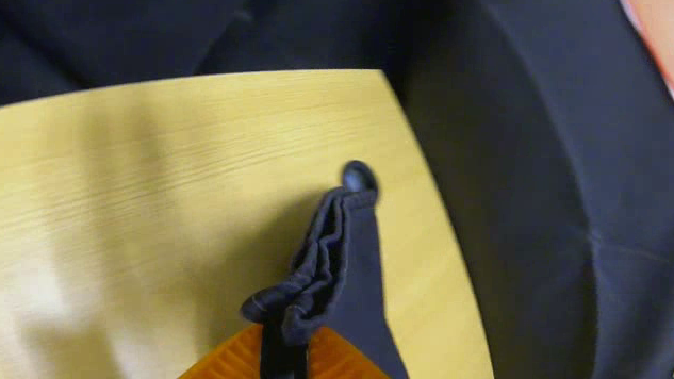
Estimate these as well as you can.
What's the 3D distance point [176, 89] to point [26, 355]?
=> 27.0 centimeters.
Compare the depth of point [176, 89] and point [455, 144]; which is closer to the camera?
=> Point [176, 89].
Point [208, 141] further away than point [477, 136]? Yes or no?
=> No.
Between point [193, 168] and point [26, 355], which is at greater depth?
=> Point [193, 168].
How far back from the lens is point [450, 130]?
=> 39.2 centimeters.
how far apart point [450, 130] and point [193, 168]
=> 29.6 centimeters.
